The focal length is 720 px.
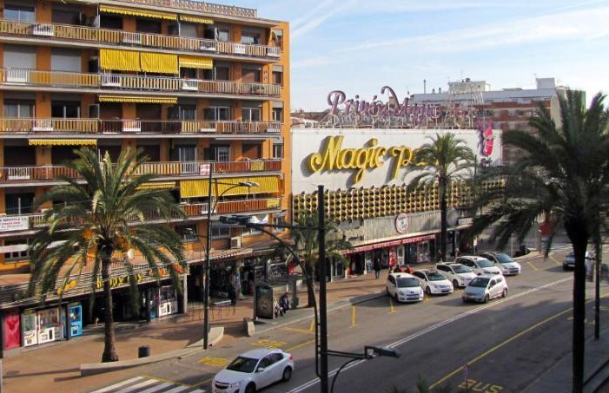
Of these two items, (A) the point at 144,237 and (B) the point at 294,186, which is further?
(B) the point at 294,186

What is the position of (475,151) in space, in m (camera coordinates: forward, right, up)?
(69.60, 16.30, 4.32)

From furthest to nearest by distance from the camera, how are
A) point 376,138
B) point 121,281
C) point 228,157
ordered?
1. point 376,138
2. point 228,157
3. point 121,281

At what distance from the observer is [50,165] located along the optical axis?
36812 millimetres

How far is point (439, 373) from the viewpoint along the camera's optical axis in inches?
1176

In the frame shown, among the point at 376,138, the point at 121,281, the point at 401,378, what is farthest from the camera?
the point at 376,138

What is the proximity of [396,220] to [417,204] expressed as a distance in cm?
395

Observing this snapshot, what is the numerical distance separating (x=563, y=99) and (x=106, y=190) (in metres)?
19.1

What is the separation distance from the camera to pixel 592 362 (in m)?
31.8

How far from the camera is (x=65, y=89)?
37.2m

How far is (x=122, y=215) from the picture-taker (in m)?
31.9

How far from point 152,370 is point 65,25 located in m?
18.7

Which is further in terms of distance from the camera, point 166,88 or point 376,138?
point 376,138

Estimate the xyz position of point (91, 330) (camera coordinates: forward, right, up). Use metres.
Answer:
(38.45, -11.64, -7.32)

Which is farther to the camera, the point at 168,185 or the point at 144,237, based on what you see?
the point at 168,185

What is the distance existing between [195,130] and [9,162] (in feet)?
37.4

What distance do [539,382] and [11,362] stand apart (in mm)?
23644

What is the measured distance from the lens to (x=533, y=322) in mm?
39389

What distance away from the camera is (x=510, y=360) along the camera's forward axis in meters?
32.2

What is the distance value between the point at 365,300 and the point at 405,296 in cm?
283

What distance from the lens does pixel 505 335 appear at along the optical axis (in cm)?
3655

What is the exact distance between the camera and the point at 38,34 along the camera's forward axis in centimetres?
3613

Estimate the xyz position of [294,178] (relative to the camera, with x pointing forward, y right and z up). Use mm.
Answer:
(50506, -687, 1287)
